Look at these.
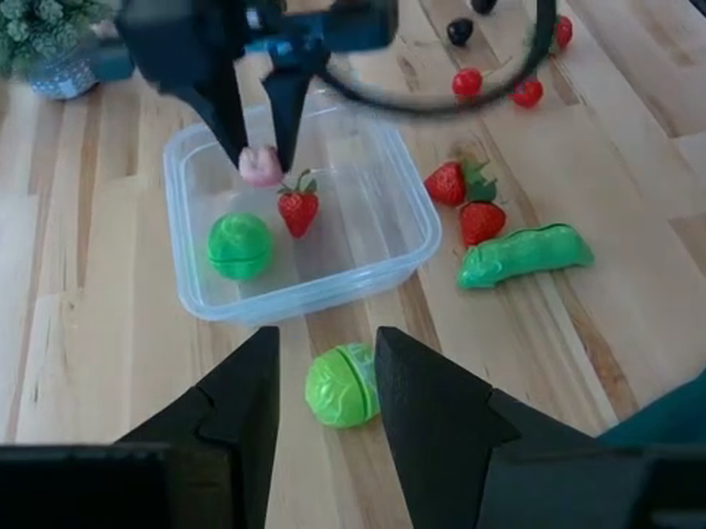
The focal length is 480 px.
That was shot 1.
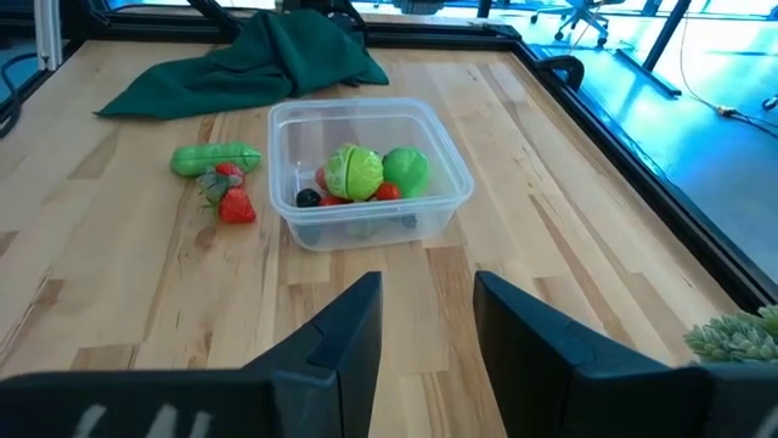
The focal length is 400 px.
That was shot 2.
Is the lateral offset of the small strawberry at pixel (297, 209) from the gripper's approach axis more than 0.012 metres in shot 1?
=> yes
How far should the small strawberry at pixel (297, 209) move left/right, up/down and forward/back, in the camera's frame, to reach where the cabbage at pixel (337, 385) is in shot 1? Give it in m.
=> right: 0.024 metres; down: 0.117 metres; back: 0.072 metres
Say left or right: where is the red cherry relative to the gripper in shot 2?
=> left
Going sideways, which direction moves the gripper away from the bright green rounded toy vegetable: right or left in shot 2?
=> right
